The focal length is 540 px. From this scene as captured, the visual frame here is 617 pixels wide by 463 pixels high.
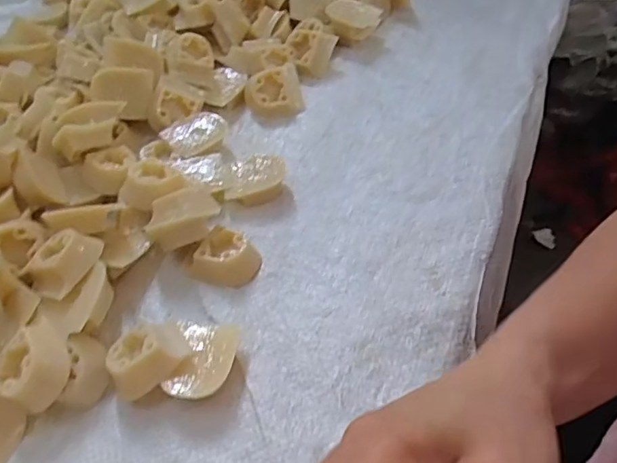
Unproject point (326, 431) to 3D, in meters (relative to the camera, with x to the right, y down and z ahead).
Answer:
(0.009, 0.101, 0.273)

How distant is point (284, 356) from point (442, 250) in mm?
123

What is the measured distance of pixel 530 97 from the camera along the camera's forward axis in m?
0.452

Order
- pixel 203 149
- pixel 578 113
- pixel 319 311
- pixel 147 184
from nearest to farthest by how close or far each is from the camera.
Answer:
pixel 319 311, pixel 147 184, pixel 203 149, pixel 578 113

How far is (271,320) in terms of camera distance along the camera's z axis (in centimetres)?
32.2

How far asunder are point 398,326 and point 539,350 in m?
0.105

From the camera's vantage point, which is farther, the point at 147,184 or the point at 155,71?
the point at 155,71

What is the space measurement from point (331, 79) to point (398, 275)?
219mm

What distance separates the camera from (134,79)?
1.384ft

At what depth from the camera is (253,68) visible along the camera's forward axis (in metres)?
0.461

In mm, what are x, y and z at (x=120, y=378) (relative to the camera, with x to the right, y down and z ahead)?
(-98, 77, 279)

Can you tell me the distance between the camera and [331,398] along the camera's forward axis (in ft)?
0.935

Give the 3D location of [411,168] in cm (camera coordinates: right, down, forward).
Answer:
(7.7, -4.7, 40.0)

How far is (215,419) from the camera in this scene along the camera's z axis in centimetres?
28.4

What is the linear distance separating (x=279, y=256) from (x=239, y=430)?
0.116 meters

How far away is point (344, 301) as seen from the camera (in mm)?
326

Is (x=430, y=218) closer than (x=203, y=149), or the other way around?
(x=430, y=218)

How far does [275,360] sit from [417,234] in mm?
127

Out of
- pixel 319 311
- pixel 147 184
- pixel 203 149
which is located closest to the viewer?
pixel 319 311

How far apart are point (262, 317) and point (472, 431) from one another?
0.170 metres

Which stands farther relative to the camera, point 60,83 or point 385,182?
point 60,83

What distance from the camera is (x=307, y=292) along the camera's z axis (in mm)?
334

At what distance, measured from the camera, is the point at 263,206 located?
1.243 feet
